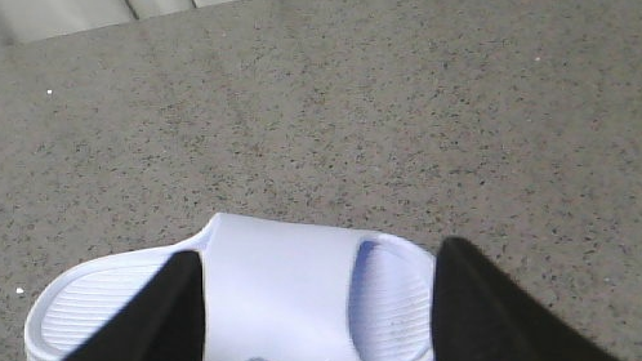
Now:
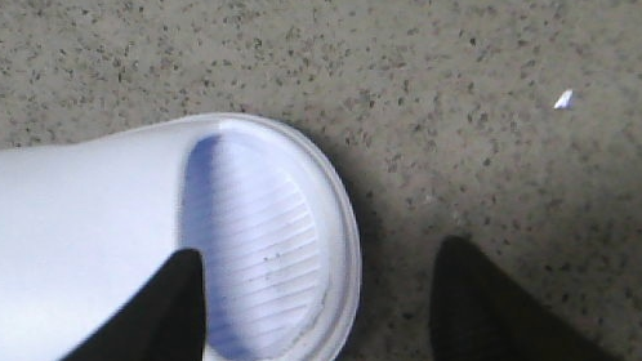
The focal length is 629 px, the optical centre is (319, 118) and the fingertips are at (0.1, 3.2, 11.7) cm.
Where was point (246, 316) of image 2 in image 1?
[376, 353]
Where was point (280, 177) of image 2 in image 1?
[412, 275]
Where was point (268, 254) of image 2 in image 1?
[395, 321]
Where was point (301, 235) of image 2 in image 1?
[420, 310]
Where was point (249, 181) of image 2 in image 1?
[390, 275]
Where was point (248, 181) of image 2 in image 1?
[389, 275]
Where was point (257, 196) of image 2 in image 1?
[393, 286]
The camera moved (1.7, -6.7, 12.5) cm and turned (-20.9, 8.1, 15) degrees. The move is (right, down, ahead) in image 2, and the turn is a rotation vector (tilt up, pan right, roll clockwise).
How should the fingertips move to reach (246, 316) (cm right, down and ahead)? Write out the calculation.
In image 1: (376, 353)
Lens distortion: small
Corrected for the turn = (376, 353) rotated by (20.9, -8.1, -15) degrees = (312, 105)
Disparity in y = 105 - 316 = -211 px
Pixels from centre = 105 - 118 = -13 px
Depth = (focal length · move down - pixels from centre · move ahead) / disparity = (629 · (-6.7) - (-13) · 12.5) / (-211) = (-4214.3 - (-162.5)) / (-211) = -4051.8 / (-211) = 19.2 cm
Right of the camera = (x - centre x) · depth / focal length = (246 - 319) · 19.2 / 629 = -2.2 cm
Down from the camera = (y - centre y) · depth / focal length = (316 - 118) · 19.2 / 629 = 6.0 cm
From the fingertips = (right, down, depth) - fingertips = (-2.2, 6.0, 19.2) - (0.1, 3.2, 11.7) = (-2.3, 2.8, 7.5) cm
Between the fingers? no
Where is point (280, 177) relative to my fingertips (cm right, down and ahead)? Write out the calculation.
In image 1: (412, 275)
Lens distortion: small
Corrected for the turn = (412, 275) rotated by (20.9, -8.1, -15) degrees = (328, 27)
Disparity in y = 27 - 177 = -150 px
Pixels from centre = 27 - 118 = -91 px
Depth = (focal length · move down - pixels from centre · move ahead) / disparity = (629 · (-6.7) - (-91) · 12.5) / (-150) = (-4214.3 - (-1137.5)) / (-150) = -3076.8 / (-150) = 20.5 cm
Right of the camera = (x - centre x) · depth / focal length = (280 - 319) · 20.5 / 629 = -1.3 cm
Down from the camera = (y - centre y) · depth / focal length = (177 - 118) · 20.5 / 629 = 1.9 cm
From the fingertips = (right, down, depth) - fingertips = (-1.3, 1.9, 20.5) - (0.1, 3.2, 11.7) = (-1.4, -1.3, 8.8) cm
Between the fingers? no
